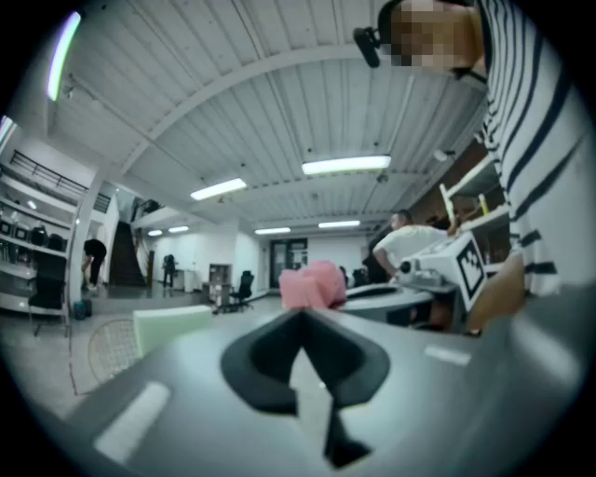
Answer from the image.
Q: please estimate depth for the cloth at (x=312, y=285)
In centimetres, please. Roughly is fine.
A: 12 cm.
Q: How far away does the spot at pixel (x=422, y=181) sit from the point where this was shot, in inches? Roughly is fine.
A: 84 in.
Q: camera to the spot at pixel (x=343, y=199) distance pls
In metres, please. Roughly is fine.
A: 3.36 m.
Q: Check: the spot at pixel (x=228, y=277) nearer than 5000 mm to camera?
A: Yes.
